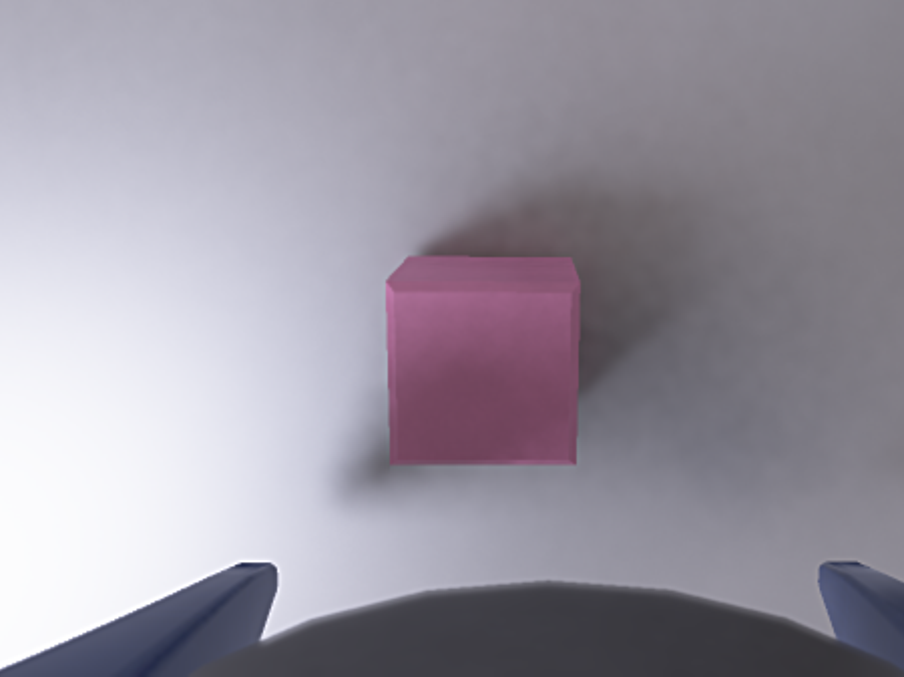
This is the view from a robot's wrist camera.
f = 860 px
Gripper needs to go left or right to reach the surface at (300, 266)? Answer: The answer is left.
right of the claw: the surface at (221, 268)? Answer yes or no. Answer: no
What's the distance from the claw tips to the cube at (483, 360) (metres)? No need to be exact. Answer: The cube at (483, 360) is 0.04m away.
